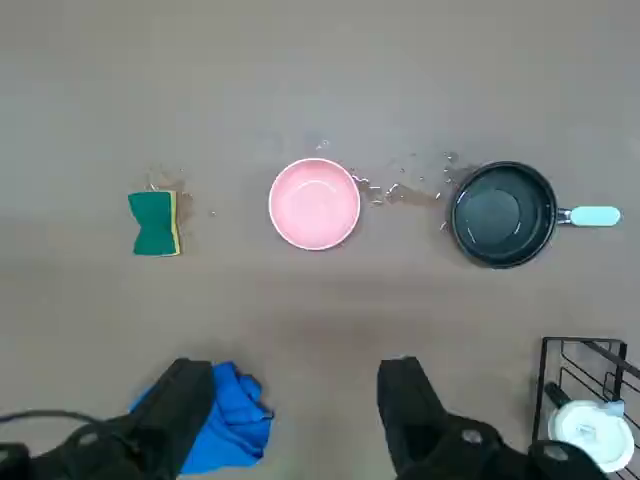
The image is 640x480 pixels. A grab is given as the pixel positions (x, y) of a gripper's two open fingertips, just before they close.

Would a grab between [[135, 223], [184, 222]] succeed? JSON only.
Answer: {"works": true}

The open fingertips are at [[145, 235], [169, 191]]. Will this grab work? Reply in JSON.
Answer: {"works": false, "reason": "too_narrow"}

